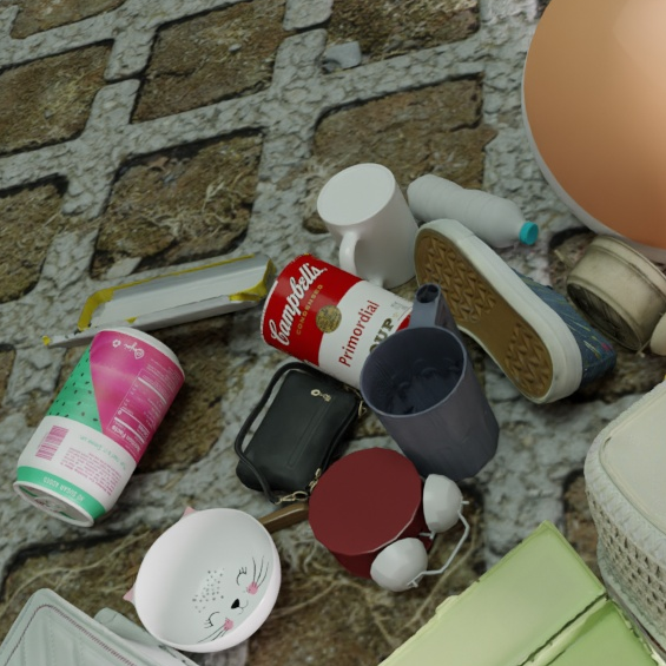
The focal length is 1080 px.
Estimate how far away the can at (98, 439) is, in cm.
95.1
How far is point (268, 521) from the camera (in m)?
0.88
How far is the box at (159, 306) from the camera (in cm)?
103.5
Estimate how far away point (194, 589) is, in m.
0.81
